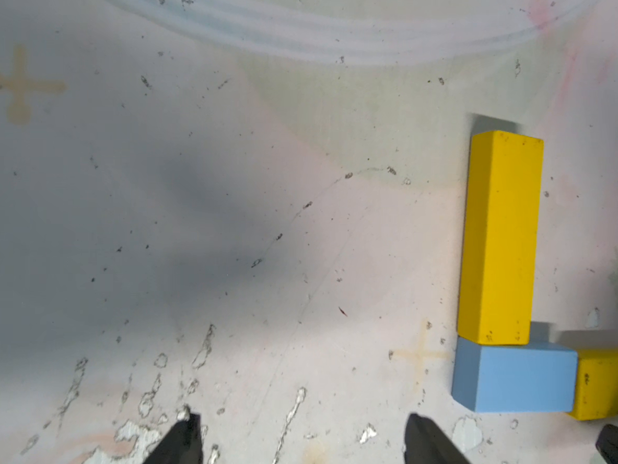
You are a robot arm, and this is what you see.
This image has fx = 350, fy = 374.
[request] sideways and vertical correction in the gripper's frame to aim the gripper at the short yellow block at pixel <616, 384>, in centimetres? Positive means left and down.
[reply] (-16.1, 6.2)
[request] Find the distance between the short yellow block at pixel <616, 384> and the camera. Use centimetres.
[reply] 18.0
